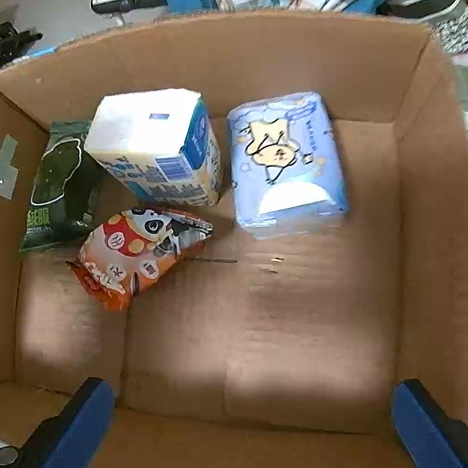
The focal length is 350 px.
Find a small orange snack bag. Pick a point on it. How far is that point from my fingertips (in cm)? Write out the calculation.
Where the fingertips would meet: at (252, 381), depth ≈ 12.9 cm
Small orange snack bag: at (139, 244), depth ≈ 21.3 cm
Ahead = object depth - fingertip depth = 21.3 - 12.9 = 8.4 cm
Right of the fingertips ≈ -7.1 cm
Down from the fingertips ≈ -6.1 cm
Distance = √(ahead² + right² + down²) = √(8.4² + (-7.1)² + (-6.1)²) = 12.6 cm
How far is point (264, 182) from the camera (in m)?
0.22
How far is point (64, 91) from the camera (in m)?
0.21
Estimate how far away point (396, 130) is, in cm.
23.4
